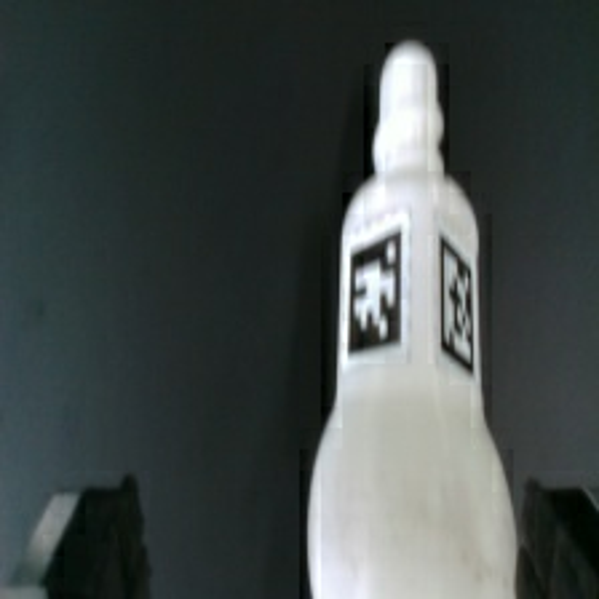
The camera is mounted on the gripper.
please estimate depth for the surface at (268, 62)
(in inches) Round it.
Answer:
7 inches
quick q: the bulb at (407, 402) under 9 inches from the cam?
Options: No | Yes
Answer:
Yes
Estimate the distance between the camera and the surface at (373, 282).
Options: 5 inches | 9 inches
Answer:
5 inches
